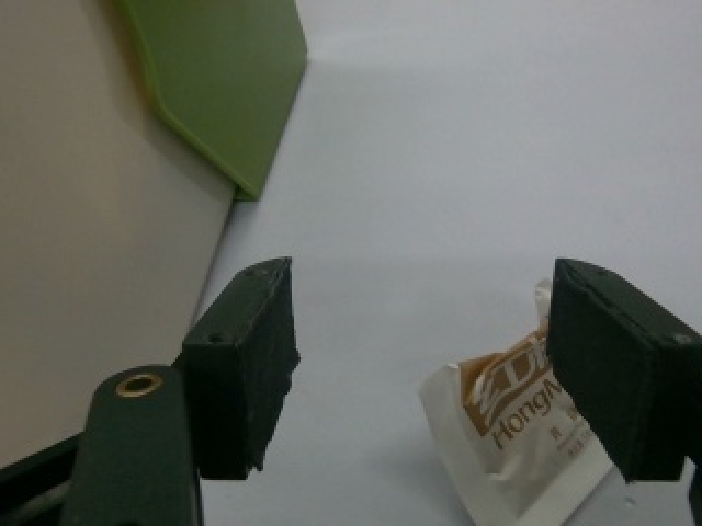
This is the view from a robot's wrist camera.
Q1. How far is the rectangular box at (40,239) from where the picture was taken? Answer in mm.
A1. Depth: 107 mm.

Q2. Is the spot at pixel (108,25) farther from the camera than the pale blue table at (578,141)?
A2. No.

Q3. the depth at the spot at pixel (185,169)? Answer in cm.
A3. Around 16.3 cm.

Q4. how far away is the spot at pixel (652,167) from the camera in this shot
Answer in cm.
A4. It's about 17.7 cm away.

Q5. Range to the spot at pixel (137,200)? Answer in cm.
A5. Roughly 13.9 cm from the viewpoint.

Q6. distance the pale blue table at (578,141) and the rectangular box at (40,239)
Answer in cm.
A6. It comes to 18.9 cm.

